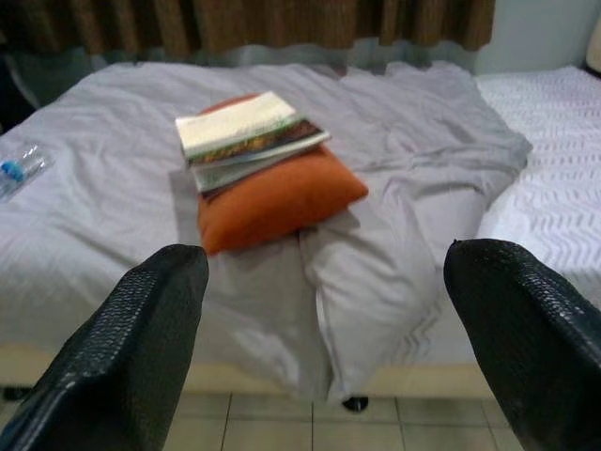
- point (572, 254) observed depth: 575 mm
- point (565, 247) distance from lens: 584 mm
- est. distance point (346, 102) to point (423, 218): 584 mm
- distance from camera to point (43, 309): 591 mm
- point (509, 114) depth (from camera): 1001 mm
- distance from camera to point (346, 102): 1053 mm
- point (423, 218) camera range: 575 mm
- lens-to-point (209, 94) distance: 1095 mm
